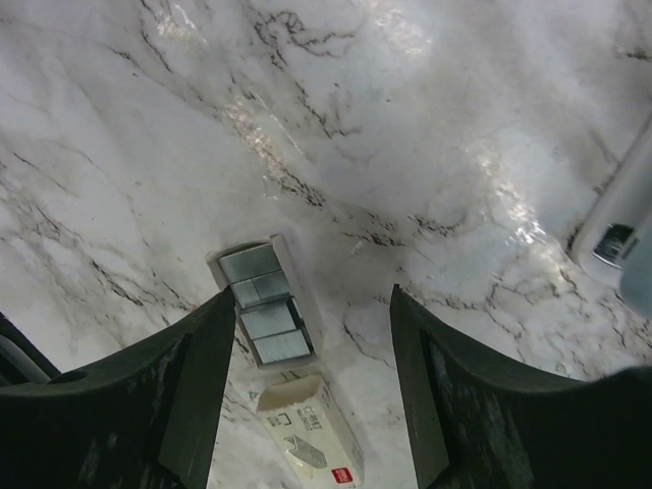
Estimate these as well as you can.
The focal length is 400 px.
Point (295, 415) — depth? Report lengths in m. 0.176 metres
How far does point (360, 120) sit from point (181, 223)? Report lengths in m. 0.086 metres
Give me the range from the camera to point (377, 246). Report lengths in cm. 16.1 centimetres
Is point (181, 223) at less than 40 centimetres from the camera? yes
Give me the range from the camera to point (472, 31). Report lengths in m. 0.131 metres
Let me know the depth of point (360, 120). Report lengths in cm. 14.6 centimetres
